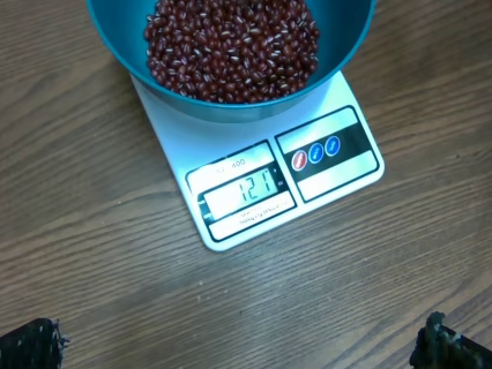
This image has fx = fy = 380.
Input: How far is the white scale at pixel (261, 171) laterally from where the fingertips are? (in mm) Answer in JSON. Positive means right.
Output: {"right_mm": 13}
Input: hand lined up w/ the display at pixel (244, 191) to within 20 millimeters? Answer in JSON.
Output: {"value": false}
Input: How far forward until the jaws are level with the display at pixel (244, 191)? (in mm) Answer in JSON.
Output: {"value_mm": 184}
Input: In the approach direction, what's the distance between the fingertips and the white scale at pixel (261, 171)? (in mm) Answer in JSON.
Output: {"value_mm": 193}
